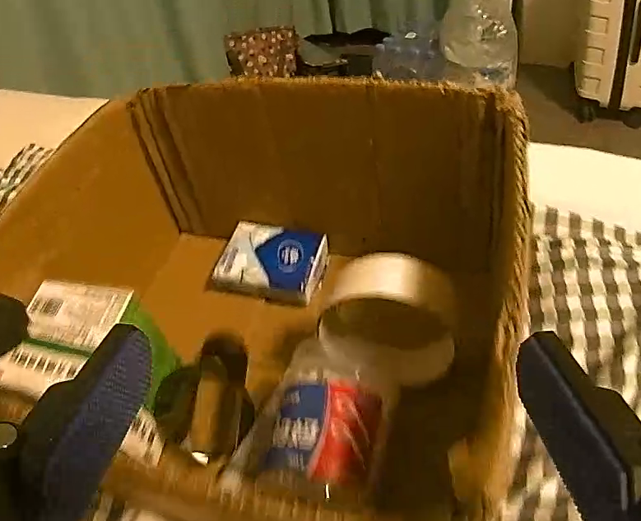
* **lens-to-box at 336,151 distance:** 31 centimeters.
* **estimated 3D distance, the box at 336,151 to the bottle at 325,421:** 17 centimeters.
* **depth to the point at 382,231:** 35 centimeters.
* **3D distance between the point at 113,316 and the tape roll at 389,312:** 15 centimeters.
